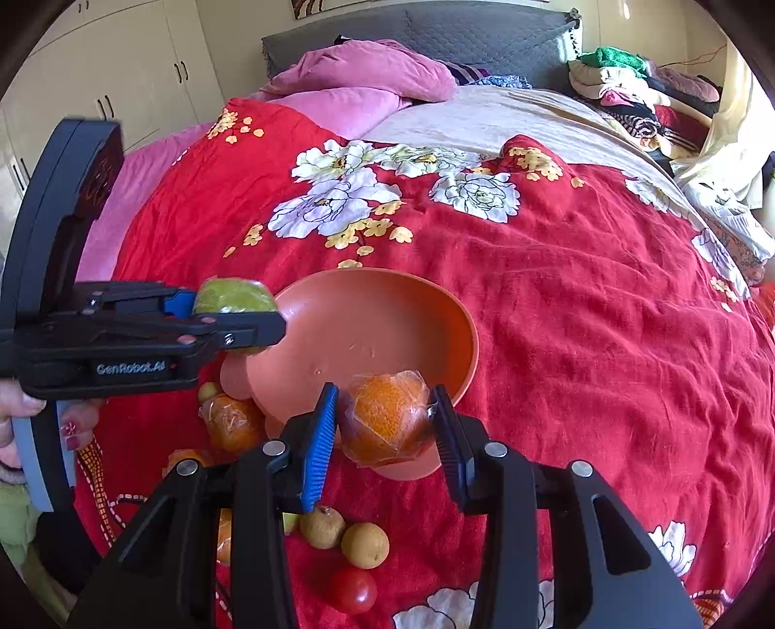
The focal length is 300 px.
width check, the wrapped orange vs 50 mm: is it wider
Yes or no? No
what depth is the wrapped orange at
Measure in mm. 97 mm
